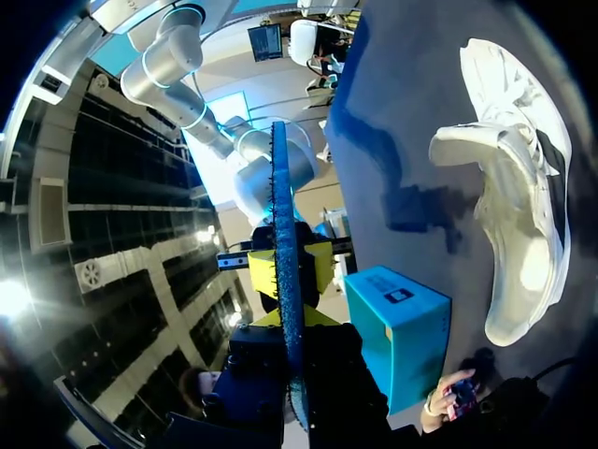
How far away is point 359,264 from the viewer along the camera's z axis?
2.962 feet

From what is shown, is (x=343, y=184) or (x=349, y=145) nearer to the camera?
(x=349, y=145)

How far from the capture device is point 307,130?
6.540ft

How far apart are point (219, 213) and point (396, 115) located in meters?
2.257

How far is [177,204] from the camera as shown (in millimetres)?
4188

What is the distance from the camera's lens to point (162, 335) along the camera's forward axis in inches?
112.37

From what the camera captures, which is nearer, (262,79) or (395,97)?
(395,97)

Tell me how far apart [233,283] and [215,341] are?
6.504ft

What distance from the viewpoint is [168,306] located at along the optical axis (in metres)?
3.300

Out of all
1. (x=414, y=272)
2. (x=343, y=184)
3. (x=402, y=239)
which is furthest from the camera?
(x=343, y=184)

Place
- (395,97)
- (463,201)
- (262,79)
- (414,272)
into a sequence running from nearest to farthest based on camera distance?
(463,201)
(395,97)
(414,272)
(262,79)

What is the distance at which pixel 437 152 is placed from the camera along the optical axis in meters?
0.089

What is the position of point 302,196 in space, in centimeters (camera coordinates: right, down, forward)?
(5.7, -37.6, 229.6)

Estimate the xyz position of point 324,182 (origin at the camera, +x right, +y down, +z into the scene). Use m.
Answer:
(0.321, -0.542, 2.267)

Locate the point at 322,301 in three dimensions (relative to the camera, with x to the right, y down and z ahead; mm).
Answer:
(355, 1010, 2614)

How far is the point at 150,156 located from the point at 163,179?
25.74 inches

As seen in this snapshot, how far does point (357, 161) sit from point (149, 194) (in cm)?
431.4

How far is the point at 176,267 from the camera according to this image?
383.6cm

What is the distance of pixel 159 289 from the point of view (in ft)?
10.463

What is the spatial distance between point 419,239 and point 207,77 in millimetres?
2867

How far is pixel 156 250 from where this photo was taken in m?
3.351

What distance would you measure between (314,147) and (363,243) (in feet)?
5.168

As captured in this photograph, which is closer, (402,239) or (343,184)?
(402,239)
